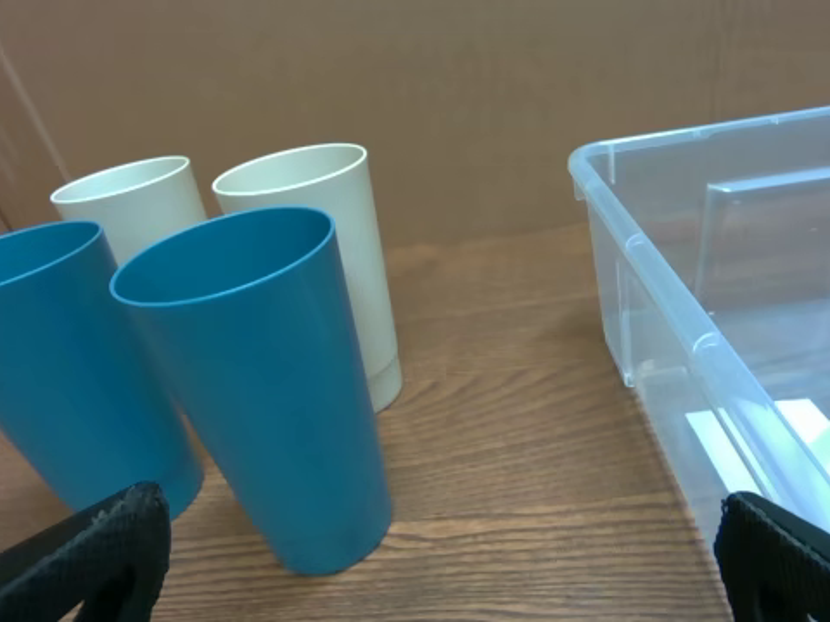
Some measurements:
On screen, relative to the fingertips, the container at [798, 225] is higher.
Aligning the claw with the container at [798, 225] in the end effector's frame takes 23.2 cm to the right and 3.8 cm down.
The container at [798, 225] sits 36.9 cm from the camera.
